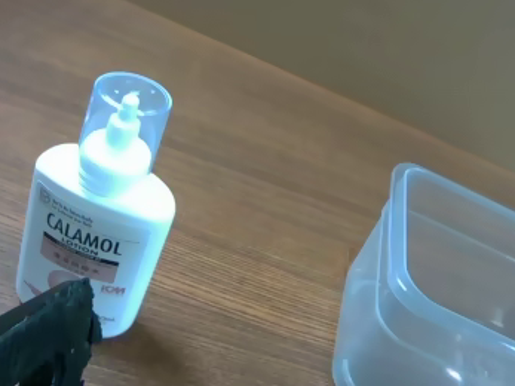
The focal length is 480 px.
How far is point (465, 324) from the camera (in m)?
0.224
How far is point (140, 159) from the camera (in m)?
0.196
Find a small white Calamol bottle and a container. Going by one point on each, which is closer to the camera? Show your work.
Small white Calamol bottle: pixel (101, 205), depth ≈ 19.3 cm
Container: pixel (462, 272), depth ≈ 36.6 cm
Depths: 19.3 < 36.6
Answer: small white Calamol bottle
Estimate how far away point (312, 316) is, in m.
0.315
